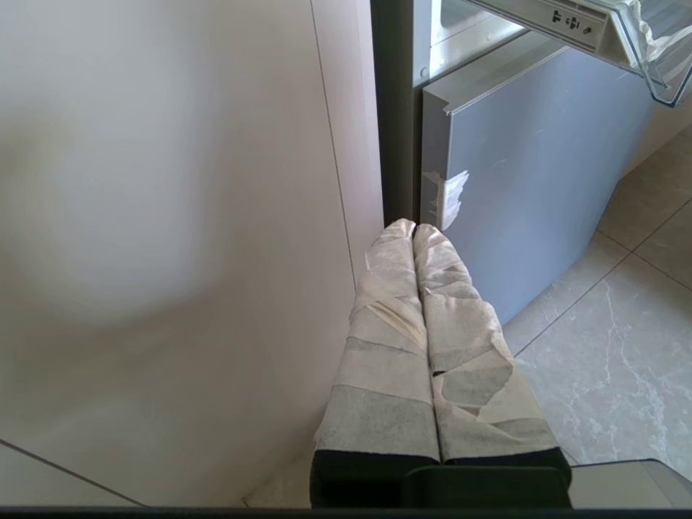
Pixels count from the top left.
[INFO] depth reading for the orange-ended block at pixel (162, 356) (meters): no orange-ended block in this image
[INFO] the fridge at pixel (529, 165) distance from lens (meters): 0.707
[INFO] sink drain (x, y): no sink drain in this image
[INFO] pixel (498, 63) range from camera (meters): 0.561
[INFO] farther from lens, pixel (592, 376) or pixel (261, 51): pixel (592, 376)
